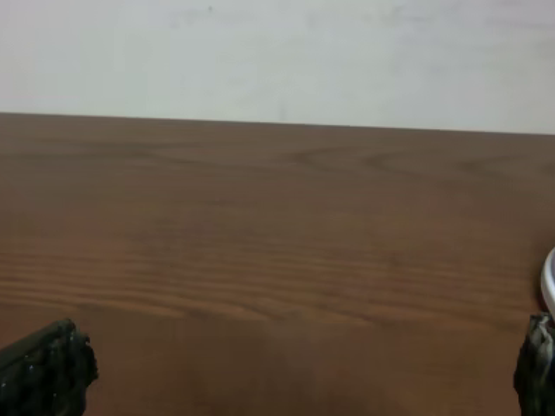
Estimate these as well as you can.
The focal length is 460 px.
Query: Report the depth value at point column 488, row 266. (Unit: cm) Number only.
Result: 35.8
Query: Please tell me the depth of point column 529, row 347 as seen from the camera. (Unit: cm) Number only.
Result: 9.7
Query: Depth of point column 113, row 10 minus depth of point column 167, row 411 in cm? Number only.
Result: 30.0
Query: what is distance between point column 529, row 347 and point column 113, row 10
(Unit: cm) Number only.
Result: 59.9
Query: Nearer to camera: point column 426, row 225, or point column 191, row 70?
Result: point column 426, row 225
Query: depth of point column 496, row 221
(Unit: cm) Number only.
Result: 40.7
